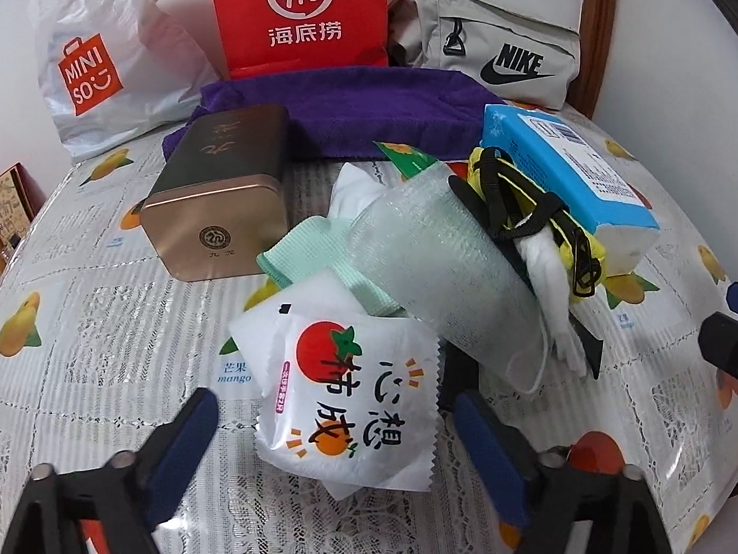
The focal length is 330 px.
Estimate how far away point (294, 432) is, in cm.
10.2
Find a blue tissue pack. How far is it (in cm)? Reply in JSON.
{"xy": [543, 147], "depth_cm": 17.7}
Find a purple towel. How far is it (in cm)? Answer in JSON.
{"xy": [340, 109], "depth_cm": 33.1}
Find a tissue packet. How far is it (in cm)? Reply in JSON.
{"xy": [349, 412], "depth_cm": 10.5}
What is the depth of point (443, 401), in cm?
13.0
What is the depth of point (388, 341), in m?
0.115
